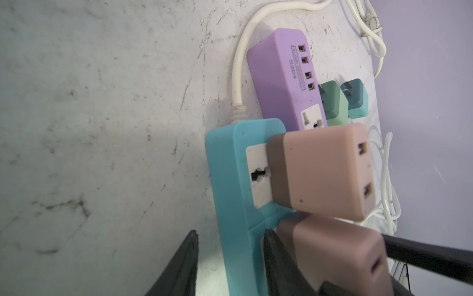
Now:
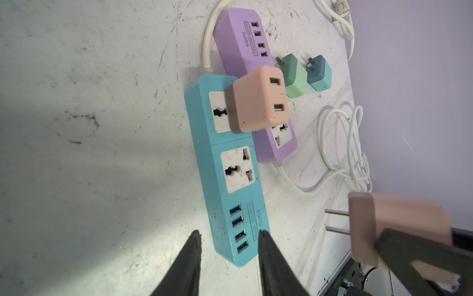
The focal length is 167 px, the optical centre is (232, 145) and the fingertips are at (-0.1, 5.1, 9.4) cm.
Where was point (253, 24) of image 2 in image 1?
[300, 49]
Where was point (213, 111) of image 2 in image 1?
[251, 175]
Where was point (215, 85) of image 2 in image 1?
[255, 136]
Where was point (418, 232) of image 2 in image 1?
out of view
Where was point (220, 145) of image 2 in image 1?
[258, 226]
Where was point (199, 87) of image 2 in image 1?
[233, 141]
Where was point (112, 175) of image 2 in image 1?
[107, 293]
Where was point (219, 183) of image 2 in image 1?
[258, 287]
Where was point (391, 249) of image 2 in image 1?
out of view
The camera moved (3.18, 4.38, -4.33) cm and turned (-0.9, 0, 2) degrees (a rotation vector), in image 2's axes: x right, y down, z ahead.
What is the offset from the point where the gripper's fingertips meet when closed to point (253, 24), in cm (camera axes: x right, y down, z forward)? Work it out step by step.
Same point in image 1: (300, 49)
Lens distortion: small
Without the rotation = (300, 49) rotated by (0.9, 0, -2) degrees = (297, 43)
Disparity in x = 297 - 253 = 44 px
Pixels from centre = 297 - 232 = 65 px
Depth = (focal length * move right - pixels from centre * move ahead) / disparity = (167 * 3.18 - 65 * (-4.33)) / 44 = (531.06 - (-281.45)) / 44 = 812.51 / 44 = 18.5 cm
Right of the camera: about 2.3 cm
Down from the camera: about -12.6 cm
From the fingertips = (right, down, depth) - fingertips = (2.3, -12.6, 18.5) - (-0.1, 5.1, 9.4) = (2.4, -17.7, 9.1) cm
Between the fingers? no
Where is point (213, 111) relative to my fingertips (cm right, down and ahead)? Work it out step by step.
Same point in image 1: (251, 175)
Lens distortion: small
Without the rotation = (251, 175) rotated by (0.9, 0, -2) degrees = (252, 172)
Disparity in y = 172 - 111 = 61 px
Pixels from centre = 172 - 145 = 27 px
Depth = (focal length * move down - pixels from centre * move ahead) / disparity = (167 * 4.38 - 27 * (-4.33)) / 61 = (731.46 - (-116.91)) / 61 = 848.37 / 61 = 13.9 cm
Right of the camera = (x - centre x) * depth / focal length = (213 - 232) * 13.9 / 167 = -1.6 cm
Down from the camera = (y - centre y) * depth / focal length = (111 - 145) * 13.9 / 167 = -2.8 cm
From the fingertips = (right, down, depth) - fingertips = (-1.6, -2.8, 13.9) - (-0.1, 5.1, 9.4) = (-1.5, -7.9, 4.5) cm
Between the fingers? no
